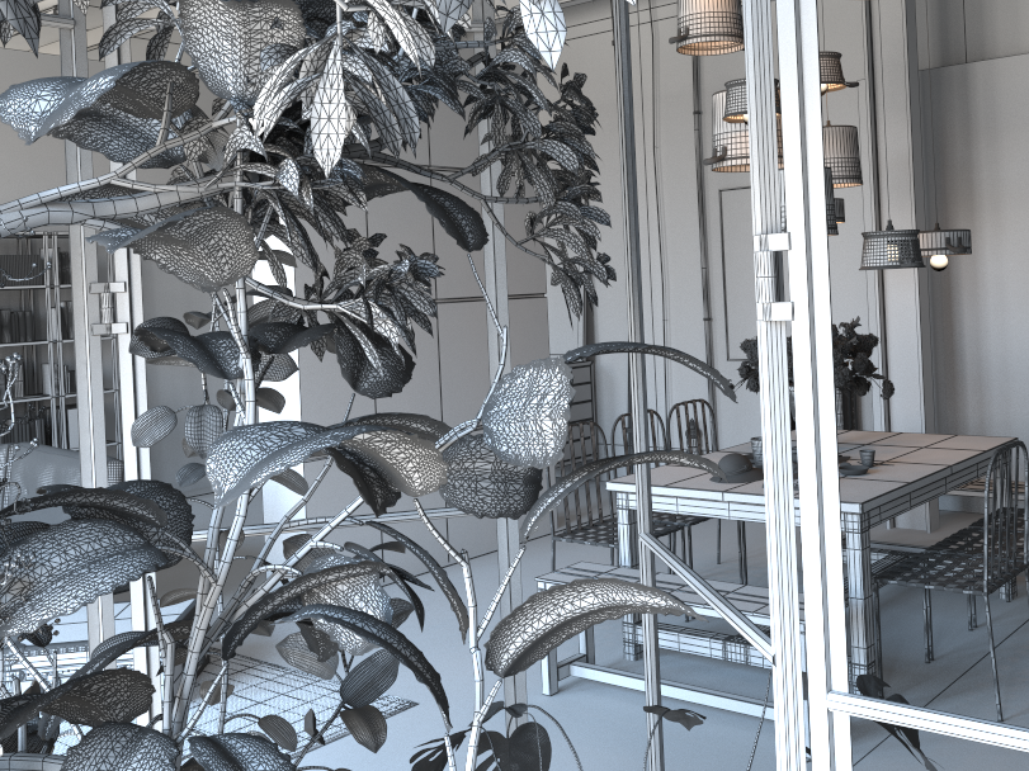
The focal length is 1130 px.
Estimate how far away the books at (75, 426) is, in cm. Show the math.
Endpoints: (76, 408), (76, 449)
Physical span ≈ 32.4 cm
Span in the image = 449 − 408 = 41 px
Distance = focal length × physical span ÷ span in the image = 1130 × 32.4 ÷ 41 = 893.0 cm
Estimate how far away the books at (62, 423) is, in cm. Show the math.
Endpoints: (63, 402), (64, 447)
Physical span ≈ 36.0 cm
Span in the image = √((64 − 63)² + (447 − 402)²) = 45 px
Distance = focal length × physical span ÷ span in the image = 1130 × 36.0 ÷ 45 = 904.0 cm
